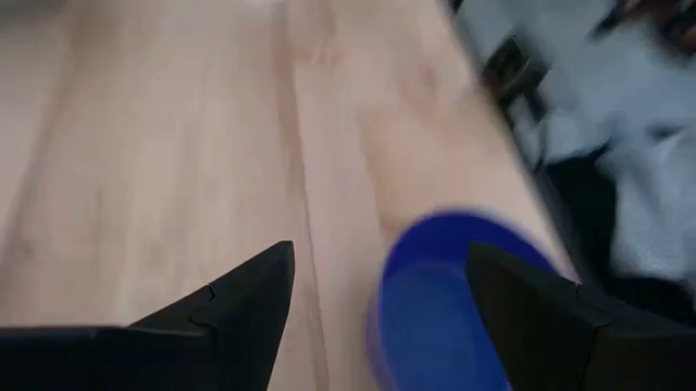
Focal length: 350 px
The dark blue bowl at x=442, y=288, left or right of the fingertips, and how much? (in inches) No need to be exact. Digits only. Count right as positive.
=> 2
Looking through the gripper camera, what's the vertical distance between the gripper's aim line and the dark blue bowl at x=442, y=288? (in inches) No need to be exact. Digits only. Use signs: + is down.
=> 3
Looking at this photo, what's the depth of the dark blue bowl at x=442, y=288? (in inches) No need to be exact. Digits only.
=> 9
